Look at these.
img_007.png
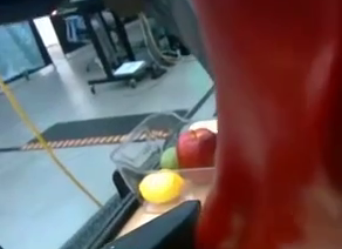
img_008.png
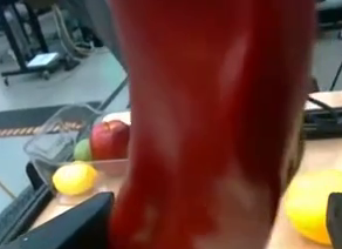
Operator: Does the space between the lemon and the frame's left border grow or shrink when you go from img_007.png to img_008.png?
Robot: Shrink.
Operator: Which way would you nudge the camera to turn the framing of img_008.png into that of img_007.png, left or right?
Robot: Left.
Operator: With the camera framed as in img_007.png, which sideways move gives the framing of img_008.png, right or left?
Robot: Right.
